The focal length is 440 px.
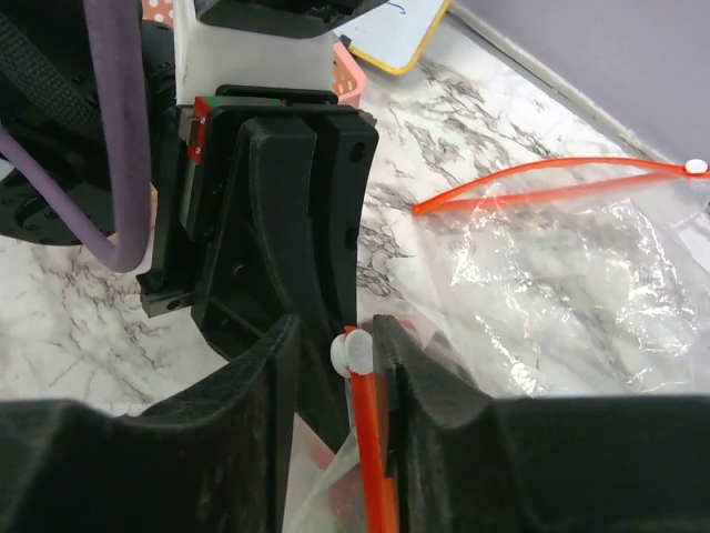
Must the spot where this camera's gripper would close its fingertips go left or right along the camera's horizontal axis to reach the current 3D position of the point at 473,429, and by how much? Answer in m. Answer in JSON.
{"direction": "right", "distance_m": 0.017}

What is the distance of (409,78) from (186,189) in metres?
0.43

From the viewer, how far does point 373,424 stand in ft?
0.48

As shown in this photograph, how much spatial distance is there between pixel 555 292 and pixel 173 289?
35.0 cm

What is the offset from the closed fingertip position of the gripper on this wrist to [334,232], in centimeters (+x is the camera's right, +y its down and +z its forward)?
(-0.1, -3.1, 0.9)

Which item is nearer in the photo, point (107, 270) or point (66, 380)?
point (66, 380)

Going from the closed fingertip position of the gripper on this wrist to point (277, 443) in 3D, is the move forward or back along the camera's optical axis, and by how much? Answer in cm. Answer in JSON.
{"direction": "back", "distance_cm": 5.8}

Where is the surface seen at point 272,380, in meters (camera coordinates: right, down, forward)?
(-0.018, 0.024, 0.094)

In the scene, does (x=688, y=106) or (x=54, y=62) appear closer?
(x=54, y=62)

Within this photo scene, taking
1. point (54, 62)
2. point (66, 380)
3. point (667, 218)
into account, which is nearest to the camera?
point (54, 62)

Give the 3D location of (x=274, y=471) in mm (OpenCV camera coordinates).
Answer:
(-17, 41, 87)

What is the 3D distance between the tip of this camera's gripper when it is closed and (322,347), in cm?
1.4

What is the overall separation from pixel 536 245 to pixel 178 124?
375mm

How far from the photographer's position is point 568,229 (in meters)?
0.44

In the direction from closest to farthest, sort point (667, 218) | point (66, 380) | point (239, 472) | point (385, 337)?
point (239, 472) < point (385, 337) < point (66, 380) < point (667, 218)

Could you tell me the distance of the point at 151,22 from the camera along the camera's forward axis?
7.90 inches

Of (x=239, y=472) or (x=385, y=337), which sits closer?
(x=239, y=472)

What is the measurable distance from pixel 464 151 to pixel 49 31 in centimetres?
39.5

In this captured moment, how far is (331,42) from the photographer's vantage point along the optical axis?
5.86 inches

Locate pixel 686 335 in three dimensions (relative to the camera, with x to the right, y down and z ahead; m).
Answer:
(0.306, 0.063, 0.402)

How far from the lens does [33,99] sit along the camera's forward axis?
6.45 inches

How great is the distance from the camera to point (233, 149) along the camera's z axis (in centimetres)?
13.4

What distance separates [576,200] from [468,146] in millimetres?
126

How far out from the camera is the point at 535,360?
381 mm

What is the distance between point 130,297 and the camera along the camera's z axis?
0.38 m

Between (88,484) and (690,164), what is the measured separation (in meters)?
0.48

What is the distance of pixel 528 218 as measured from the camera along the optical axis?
1.448 ft
